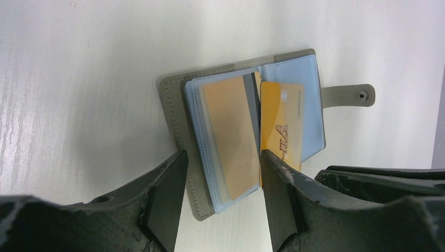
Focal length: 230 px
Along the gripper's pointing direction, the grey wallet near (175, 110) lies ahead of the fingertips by 2.5 centimetres.
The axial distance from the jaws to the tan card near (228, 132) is 2.1 centimetres.
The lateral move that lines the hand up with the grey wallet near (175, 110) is 3.2 centimetres to the left.
